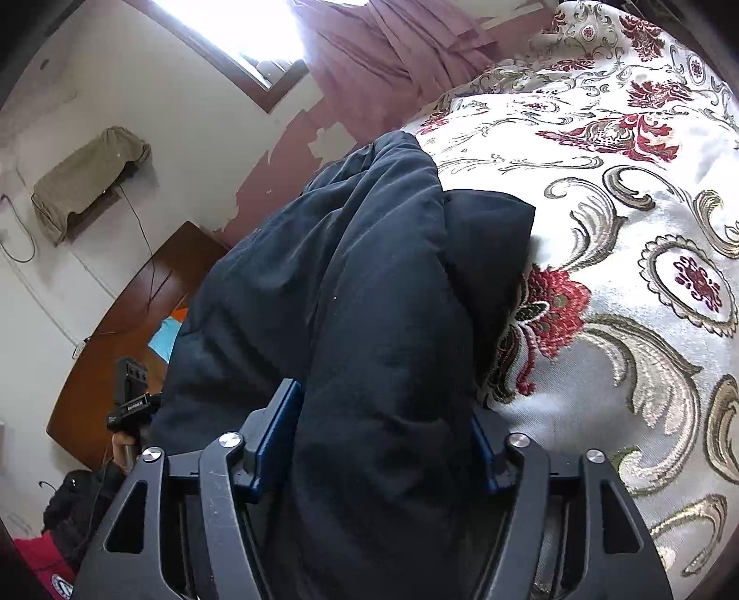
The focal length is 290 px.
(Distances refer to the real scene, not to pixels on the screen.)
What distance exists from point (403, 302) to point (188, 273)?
5.298 ft

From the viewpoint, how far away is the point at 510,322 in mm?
96

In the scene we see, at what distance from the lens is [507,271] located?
0.328 feet

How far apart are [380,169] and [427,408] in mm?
131

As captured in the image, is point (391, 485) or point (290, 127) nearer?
point (391, 485)

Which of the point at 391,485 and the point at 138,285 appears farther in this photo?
the point at 138,285

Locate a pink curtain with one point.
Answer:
(396,50)

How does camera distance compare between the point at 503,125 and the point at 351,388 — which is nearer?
the point at 351,388

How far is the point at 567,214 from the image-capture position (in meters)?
0.104

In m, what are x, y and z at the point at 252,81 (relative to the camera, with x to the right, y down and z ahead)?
(-0.524, -1.015, 0.861)

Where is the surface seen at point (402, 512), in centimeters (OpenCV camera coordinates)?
(0.8, 5.4, 6.3)

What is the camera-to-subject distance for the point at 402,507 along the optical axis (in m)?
0.064

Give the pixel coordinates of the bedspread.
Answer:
(623, 194)

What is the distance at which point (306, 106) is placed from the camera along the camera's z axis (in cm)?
94.6

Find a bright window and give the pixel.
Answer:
(240, 33)

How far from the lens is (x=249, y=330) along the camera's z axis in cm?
15.6

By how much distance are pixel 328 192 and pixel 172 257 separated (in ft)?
5.097

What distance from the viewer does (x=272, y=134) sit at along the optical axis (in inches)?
41.82

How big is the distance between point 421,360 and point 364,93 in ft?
3.670

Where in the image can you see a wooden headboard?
(124, 333)

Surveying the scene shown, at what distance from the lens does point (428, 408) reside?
0.078 m
